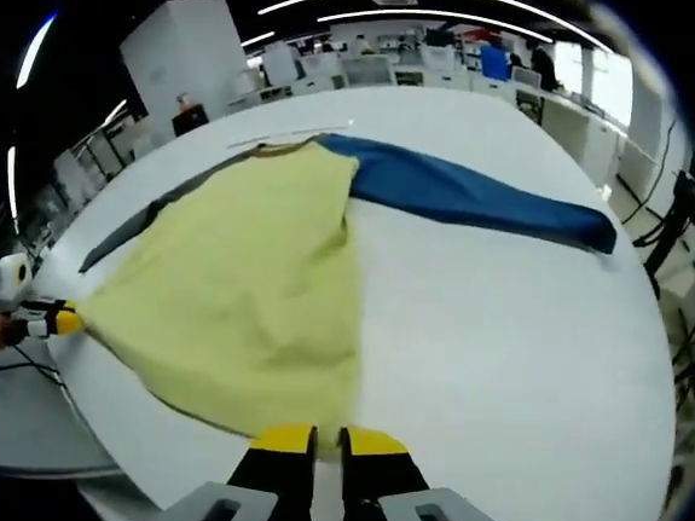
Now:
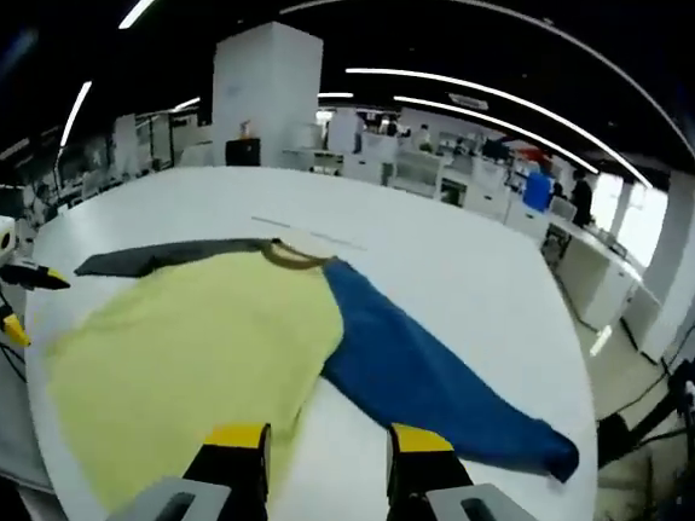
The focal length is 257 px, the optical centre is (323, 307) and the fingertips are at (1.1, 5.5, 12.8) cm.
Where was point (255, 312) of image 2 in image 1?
[266, 189]
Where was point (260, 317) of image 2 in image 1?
[274, 187]
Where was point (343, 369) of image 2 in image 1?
[370, 186]
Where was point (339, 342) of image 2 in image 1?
[356, 174]
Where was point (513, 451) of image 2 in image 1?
[553, 224]
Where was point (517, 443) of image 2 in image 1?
[553, 218]
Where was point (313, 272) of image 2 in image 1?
[307, 147]
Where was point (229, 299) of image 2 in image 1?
[239, 192]
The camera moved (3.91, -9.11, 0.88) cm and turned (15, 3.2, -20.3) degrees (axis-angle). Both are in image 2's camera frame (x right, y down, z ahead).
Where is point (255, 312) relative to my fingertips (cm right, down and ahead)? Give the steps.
Match in image 1: (266, 189)
Lens distortion: too large to triangulate
Depth ≈ 29.5 cm
Right of the camera ≈ -8.0 cm
Down from the camera ≈ 0.6 cm
From the fingertips = (right, down, depth) − fingertips = (-8.0, 0.6, 29.5) − (1.1, 5.5, 12.8) = (-9.1, -4.9, 16.7) cm
Would closing now pinch that exact spot? no
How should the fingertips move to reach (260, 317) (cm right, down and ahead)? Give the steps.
Match in image 1: (274, 187)
Lens distortion: too large to triangulate
Depth ≈ 28.8 cm
Right of the camera = (x − centre x) × depth ÷ focal length = (260 − 323) × 28.8 ÷ 257 = -7.1 cm
Down from the camera = (y − centre y) × depth ÷ focal length = (317 − 307) × 28.8 ÷ 257 = 1.1 cm
From the fingertips = (right, down, depth) − fingertips = (-7.1, 1.1, 28.8) − (1.1, 5.5, 12.8) = (-8.2, -4.4, 16.0) cm
Would closing now pinch that exact spot? no
